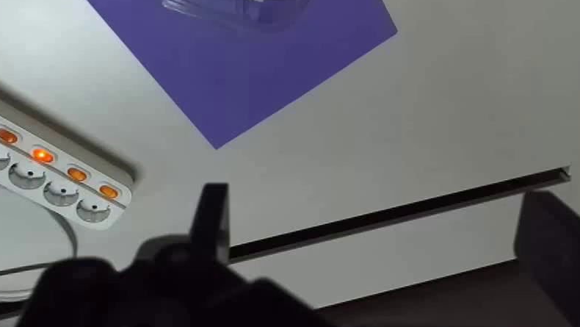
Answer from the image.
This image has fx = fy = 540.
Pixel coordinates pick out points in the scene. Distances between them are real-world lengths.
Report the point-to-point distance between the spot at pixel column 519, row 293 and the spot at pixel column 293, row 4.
They're about 59.4 centimetres apart.
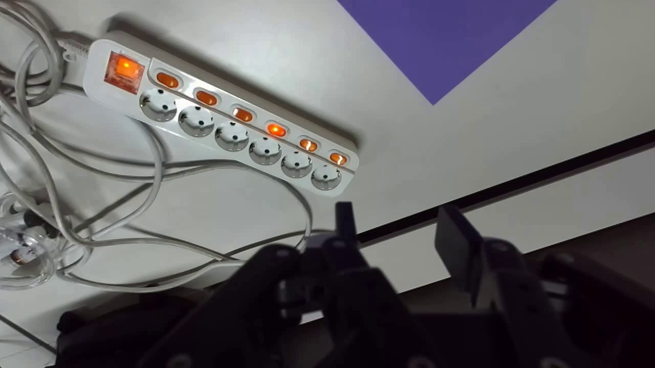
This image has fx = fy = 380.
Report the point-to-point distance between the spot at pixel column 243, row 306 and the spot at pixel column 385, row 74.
They're about 39.6 centimetres apart.
